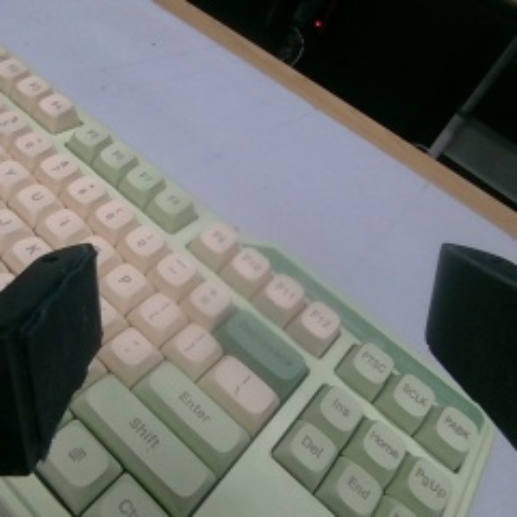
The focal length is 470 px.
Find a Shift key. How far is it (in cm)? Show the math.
Location: (143, 431)
Opposite edges: (125, 464), (164, 425)
Size in the image = sqrt((164 - 125)**2 + (464 - 425)**2) = 55 px
Actual size ~ 1.7 cm
Depth = focal length * actual size / size in the image = 470 * 1.7 / 55 = 14.5 cm
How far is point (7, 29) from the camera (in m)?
0.355
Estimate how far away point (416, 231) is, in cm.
33.8
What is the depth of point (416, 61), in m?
1.552
